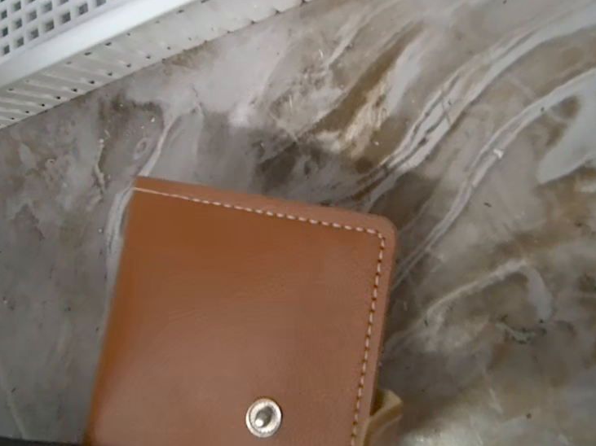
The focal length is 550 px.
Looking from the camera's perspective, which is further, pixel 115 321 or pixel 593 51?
pixel 115 321

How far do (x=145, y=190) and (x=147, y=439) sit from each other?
0.205 ft

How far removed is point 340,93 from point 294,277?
2.27 inches

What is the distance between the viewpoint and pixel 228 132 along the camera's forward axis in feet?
0.618

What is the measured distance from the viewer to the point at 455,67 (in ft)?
0.483

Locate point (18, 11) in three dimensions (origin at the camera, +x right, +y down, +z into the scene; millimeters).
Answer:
(-114, -83, 244)

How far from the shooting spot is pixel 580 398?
5.01 inches

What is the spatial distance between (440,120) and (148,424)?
0.361ft

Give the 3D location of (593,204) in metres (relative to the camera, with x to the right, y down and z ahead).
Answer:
(0.073, -0.004, 0.127)

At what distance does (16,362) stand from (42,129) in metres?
0.089

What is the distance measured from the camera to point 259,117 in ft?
0.597

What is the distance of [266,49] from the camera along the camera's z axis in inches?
7.14

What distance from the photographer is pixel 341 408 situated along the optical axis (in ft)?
0.443

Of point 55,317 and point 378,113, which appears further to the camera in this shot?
point 55,317

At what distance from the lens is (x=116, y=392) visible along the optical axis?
0.158m

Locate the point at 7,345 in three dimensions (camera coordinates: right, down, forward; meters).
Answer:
(-0.117, 0.047, 0.244)

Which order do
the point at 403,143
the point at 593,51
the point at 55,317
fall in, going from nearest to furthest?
the point at 593,51 → the point at 403,143 → the point at 55,317

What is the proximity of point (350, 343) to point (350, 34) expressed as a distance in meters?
0.087

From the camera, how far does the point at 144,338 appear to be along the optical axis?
0.155m

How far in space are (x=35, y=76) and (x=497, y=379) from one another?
15.8cm

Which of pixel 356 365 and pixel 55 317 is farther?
pixel 55 317

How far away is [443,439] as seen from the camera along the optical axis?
145 millimetres

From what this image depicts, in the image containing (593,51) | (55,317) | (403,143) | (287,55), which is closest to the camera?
(593,51)
